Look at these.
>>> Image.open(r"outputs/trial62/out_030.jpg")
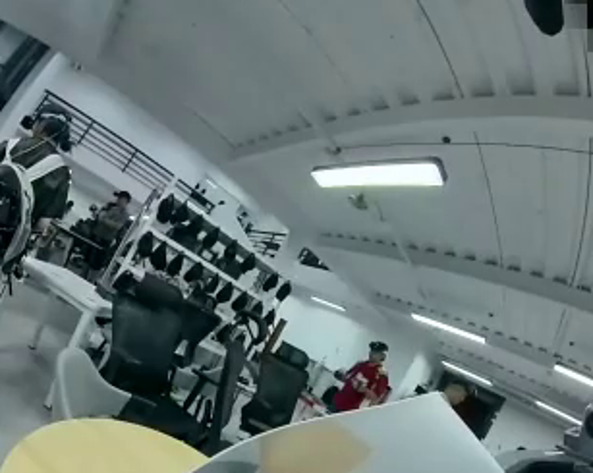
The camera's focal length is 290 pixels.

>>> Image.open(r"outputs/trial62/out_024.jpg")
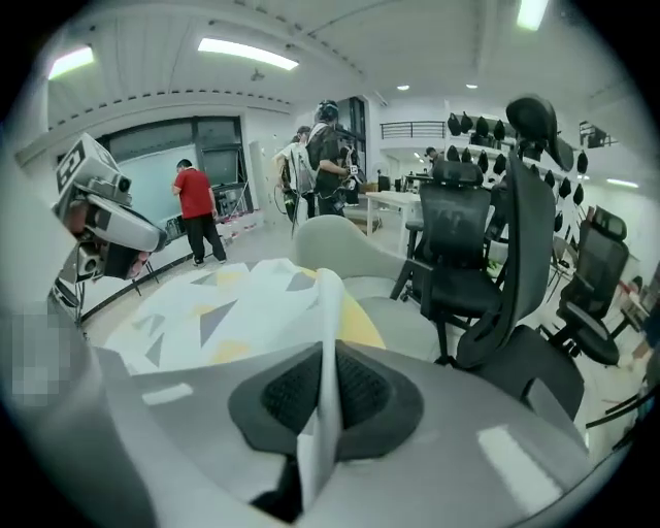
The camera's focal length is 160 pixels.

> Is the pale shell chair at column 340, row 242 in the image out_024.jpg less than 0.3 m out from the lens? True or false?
False.
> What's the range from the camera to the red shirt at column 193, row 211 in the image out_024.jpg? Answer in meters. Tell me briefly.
Maybe 1.56 m.
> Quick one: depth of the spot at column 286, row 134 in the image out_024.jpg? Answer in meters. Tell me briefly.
3.01 m or so.
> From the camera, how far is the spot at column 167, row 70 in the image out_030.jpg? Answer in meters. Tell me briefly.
Roughly 2.81 m from the viewpoint.
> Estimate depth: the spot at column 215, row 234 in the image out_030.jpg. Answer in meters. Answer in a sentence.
The camera is 3.07 m from the spot at column 215, row 234 in the image out_030.jpg.
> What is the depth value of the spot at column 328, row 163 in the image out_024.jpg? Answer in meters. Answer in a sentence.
The depth is 1.13 m.
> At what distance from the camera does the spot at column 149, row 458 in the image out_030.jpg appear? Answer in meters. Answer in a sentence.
That's 0.50 m.
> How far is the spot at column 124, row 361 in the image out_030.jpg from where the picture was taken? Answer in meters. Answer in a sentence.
That's 1.06 m.
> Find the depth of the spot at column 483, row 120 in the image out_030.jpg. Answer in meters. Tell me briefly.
Roughly 1.64 m.
